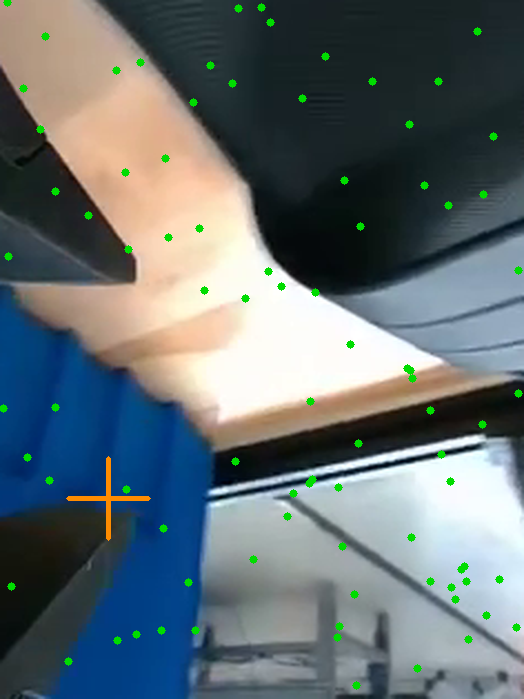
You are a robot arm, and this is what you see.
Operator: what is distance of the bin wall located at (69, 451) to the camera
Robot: 255 mm, roughly.
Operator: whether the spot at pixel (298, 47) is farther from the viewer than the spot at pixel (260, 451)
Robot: no
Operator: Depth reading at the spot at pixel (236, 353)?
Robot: I'd say 275 mm.
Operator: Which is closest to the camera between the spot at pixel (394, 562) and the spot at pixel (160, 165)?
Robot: Going with the spot at pixel (160, 165).
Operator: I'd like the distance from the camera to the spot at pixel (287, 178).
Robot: Depth: 163 mm.
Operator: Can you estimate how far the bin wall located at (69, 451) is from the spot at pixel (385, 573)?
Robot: Around 3074 mm.
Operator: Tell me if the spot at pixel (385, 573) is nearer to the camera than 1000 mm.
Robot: no
